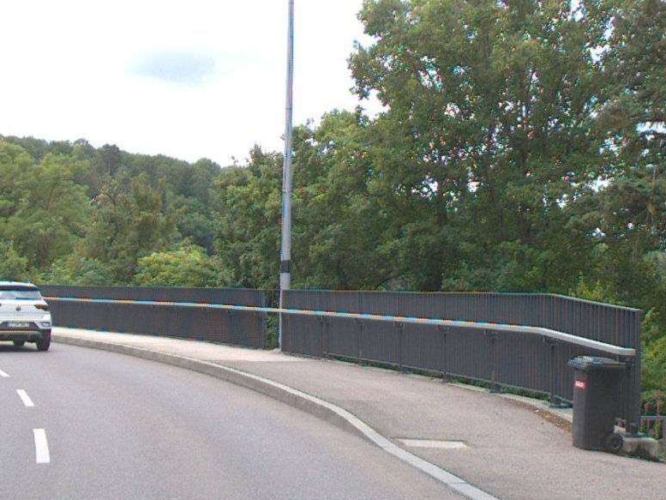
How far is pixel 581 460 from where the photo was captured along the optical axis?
13248mm

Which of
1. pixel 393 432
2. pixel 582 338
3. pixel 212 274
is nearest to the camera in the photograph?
pixel 393 432

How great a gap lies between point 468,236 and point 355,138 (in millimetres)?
4217

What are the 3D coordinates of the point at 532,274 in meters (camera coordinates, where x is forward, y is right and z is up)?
(29.01, 4.20, -0.49)

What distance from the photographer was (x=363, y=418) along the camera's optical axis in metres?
15.9

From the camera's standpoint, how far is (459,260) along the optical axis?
30.7 metres

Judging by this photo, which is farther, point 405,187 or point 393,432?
point 405,187

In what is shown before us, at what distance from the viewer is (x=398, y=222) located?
32.0 meters

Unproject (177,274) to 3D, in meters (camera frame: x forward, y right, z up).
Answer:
(45.37, -5.07, -0.77)

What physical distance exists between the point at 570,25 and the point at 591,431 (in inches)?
620

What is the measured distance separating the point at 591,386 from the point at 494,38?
18951 millimetres

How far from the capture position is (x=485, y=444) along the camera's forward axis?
47.5 feet

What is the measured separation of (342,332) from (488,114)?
19.7 feet

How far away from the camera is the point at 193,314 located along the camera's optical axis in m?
35.9

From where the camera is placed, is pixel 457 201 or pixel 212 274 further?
pixel 212 274

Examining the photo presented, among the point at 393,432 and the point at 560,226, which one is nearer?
the point at 393,432

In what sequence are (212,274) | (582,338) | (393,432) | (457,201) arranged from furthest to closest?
(212,274) → (457,201) → (582,338) → (393,432)

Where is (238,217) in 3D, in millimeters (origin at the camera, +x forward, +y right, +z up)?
(41146, -2798, 919)

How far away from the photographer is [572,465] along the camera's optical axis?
41.7 feet

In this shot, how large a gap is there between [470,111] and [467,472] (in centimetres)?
1828

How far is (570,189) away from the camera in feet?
92.0

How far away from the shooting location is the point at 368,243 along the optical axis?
109ft

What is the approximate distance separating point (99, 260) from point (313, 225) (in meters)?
17.1
